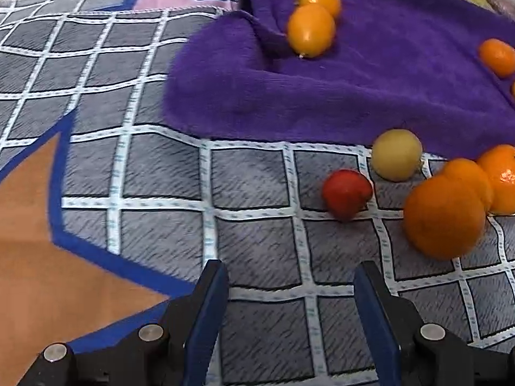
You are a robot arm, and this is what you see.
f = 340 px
Query: Estimate the small red fruit located at <346, 192>'s real width, not how big it looks in the image.
Result: Something like 2 centimeters.
Query: what's the real distance the rounder orange located at <443, 214> to the oval orange fruit located at <494, 52>
Result: About 22 centimeters apart.
Query: Can you tell how far the purple towel located at <400, 65> is from the camera?
Result: 24 centimeters.
Query: From this vantage point, how far off is the rounder orange located at <443, 214>?
Result: That's 14 centimeters.
Query: Which of the small red fruit located at <346, 192> and the oval orange fruit located at <494, 52> is at the greater distance from the camera?
Result: I'd go with the oval orange fruit.
